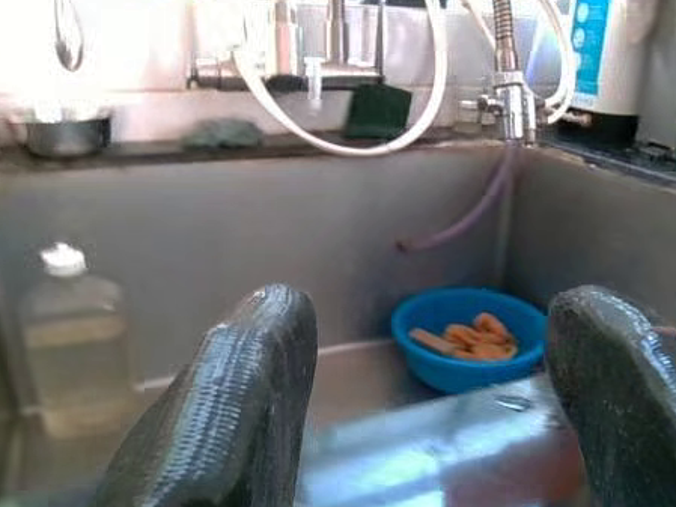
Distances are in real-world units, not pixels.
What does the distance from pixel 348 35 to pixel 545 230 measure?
0.911 feet

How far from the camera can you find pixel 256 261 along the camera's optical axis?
1.963 ft

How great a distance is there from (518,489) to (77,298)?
440 millimetres

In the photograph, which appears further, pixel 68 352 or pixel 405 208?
pixel 405 208

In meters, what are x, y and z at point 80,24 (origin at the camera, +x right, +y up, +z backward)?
(-0.222, 0.198, -0.548)

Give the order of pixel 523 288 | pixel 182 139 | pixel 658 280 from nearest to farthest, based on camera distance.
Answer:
pixel 658 280, pixel 182 139, pixel 523 288

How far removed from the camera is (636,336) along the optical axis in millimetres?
73

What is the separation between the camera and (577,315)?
9.0 cm

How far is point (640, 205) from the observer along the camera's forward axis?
50.0 cm

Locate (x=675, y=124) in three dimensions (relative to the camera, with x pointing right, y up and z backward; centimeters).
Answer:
(30.8, 11.9, -53.4)

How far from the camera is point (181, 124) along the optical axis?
59.6 cm

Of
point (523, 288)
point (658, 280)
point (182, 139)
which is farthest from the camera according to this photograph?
point (523, 288)

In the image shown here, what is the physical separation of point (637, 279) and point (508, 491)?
0.43 metres

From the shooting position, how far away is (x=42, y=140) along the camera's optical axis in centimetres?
50.8

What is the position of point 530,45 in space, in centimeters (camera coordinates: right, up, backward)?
(21.5, 23.3, -66.9)

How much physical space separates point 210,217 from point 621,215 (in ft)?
1.21

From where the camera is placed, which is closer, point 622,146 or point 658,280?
point 658,280

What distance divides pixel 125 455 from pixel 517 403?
0.14m

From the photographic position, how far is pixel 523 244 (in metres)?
0.66

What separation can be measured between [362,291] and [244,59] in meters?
0.26

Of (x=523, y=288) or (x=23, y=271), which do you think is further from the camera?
(x=523, y=288)

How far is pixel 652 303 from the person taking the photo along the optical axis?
49.4 centimetres

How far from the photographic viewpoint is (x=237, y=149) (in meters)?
0.57
